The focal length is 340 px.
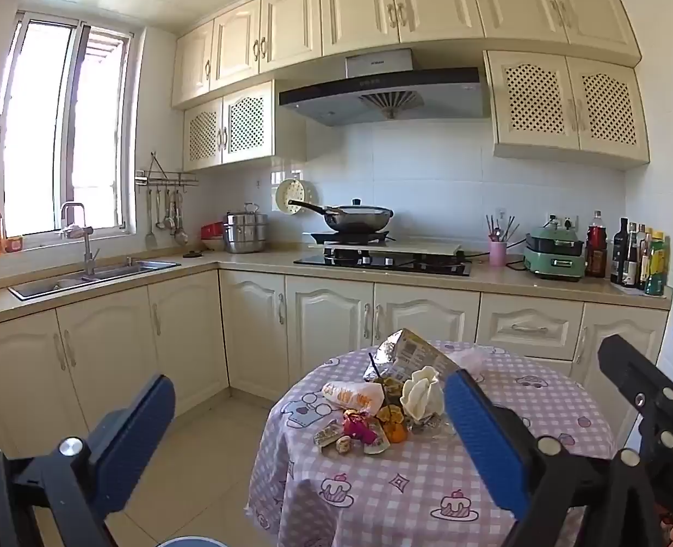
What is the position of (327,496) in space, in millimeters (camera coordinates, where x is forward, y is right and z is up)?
(334, -5, -264)

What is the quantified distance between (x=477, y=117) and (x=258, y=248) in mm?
1443

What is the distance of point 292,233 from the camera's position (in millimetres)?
2039

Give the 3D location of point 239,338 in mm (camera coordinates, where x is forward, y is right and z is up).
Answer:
(1624, -487, -331)

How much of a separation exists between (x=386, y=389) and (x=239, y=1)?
213.2 cm

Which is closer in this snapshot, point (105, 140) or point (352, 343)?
point (352, 343)

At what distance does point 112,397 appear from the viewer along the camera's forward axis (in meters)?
1.057

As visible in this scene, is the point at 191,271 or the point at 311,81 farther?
the point at 311,81

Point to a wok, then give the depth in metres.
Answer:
[360,220], 1.500 metres

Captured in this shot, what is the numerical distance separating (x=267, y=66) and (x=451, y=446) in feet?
5.783

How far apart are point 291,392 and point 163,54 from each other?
2.249 metres

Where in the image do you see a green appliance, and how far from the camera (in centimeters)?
[553,255], 106.6 centimeters

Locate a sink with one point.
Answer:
[93, 277]

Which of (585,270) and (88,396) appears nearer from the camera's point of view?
(88,396)

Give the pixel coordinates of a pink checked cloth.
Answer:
(414, 511)

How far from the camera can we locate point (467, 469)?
353 mm

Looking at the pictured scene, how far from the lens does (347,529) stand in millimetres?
299

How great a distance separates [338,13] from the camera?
1.256 meters

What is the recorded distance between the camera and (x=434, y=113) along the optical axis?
4.949 ft

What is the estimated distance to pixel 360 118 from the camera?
166.7 centimetres

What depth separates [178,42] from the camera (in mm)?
1711
